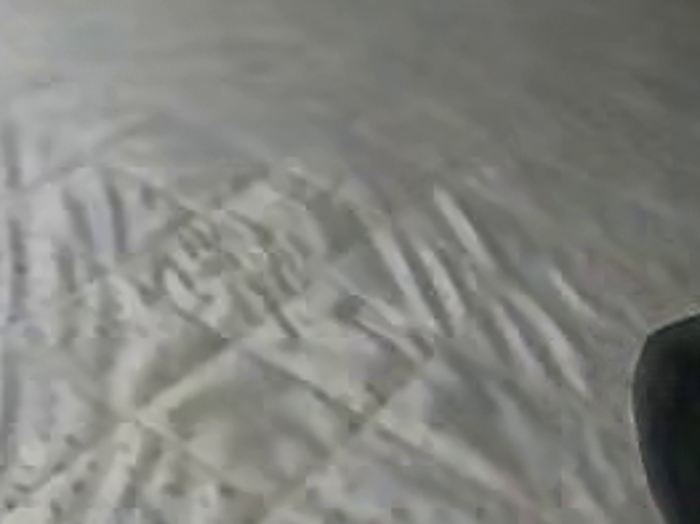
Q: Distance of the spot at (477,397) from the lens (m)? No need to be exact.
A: 0.65
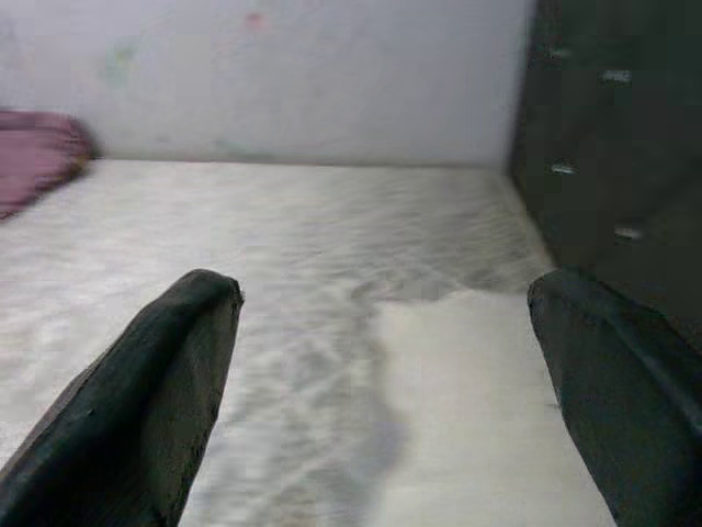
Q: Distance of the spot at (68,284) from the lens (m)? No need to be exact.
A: 0.83
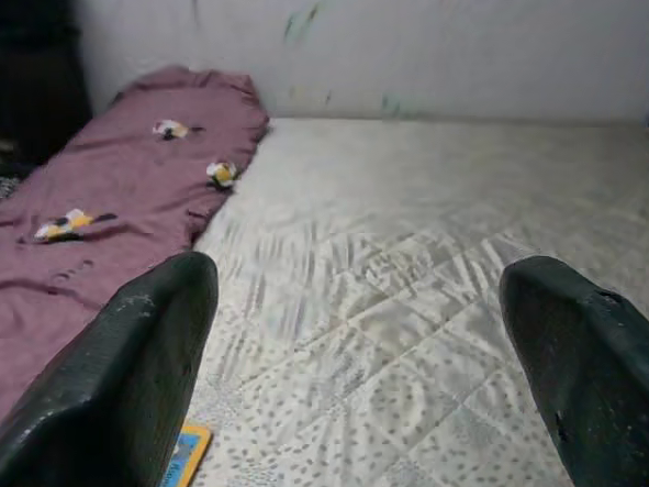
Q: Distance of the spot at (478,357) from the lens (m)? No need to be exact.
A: 0.57
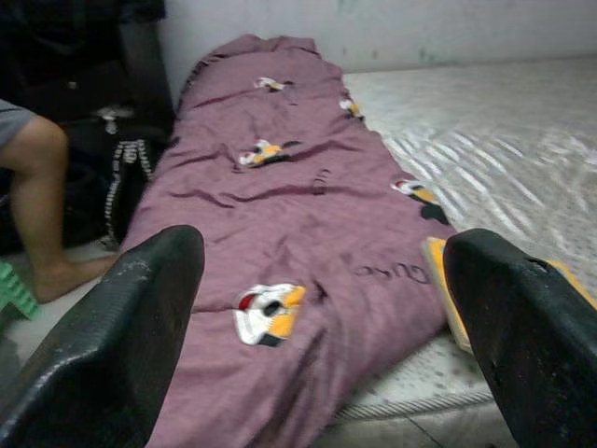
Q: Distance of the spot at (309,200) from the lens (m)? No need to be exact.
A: 0.61
